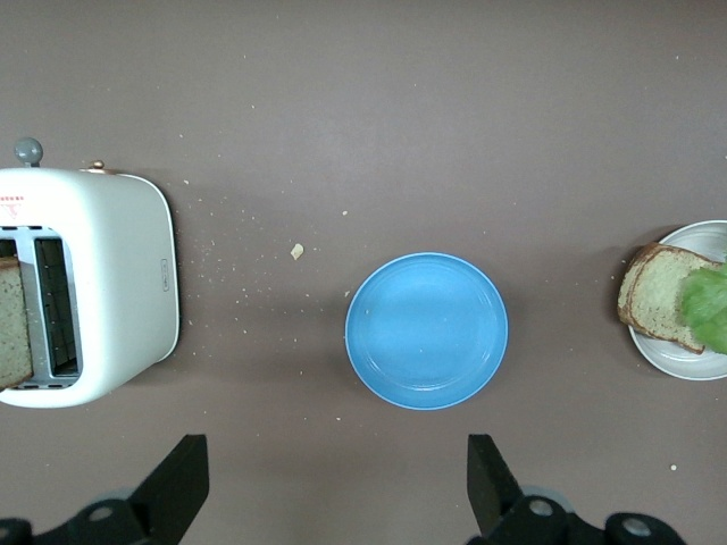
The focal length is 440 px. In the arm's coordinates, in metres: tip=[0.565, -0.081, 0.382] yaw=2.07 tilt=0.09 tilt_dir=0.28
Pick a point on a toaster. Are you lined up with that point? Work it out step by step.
Toaster: at (115, 284)
Spot straight below the gripper: (365, 272)
Gap right in the picture ≈ -0.230 m
Gap up in the picture ≈ 0.015 m (measured in the arm's xy plane; from this camera angle, the point appears below the landing spot)
Picture right, in the arm's axes = (cos(yaw), sin(yaw)) = (cos(2.07), sin(2.07)) = (-0.479, 0.878)
Picture up, in the arm's axes = (-sin(yaw), cos(yaw)) = (-0.878, -0.479)
Move = gap right × picture right + gap up × picture up = -0.230 × (-0.479, 0.878) + 0.015 × (-0.878, -0.479) = (0.097, -0.209) m
Goal = tip + move = (0.565, -0.081) + (0.097, -0.209) = (0.662, -0.290) m
Distance to move = √(0.097² + (-0.209)²) = 0.230 m
Lined up (within 0.02 m)? 0.230 ≥ 0.02, so no
